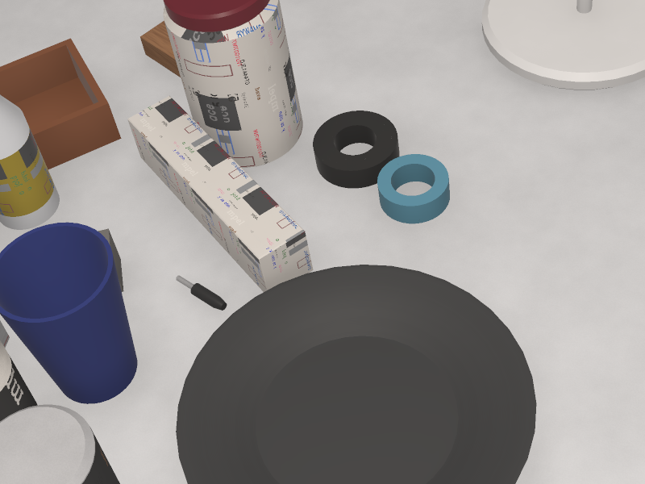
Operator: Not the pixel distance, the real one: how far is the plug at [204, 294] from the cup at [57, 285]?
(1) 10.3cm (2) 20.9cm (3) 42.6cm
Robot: 1
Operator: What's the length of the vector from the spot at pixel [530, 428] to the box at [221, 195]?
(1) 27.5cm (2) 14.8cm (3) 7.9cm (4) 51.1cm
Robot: 1
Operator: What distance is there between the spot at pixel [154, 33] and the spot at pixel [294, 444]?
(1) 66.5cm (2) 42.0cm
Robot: 2
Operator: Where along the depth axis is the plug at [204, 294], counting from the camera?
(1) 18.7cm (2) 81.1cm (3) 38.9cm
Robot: 2
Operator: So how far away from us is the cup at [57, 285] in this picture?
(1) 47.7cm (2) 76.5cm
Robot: 2
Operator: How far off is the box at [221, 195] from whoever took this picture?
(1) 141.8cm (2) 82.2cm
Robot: 2
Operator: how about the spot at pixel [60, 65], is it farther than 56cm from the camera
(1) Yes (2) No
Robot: 1
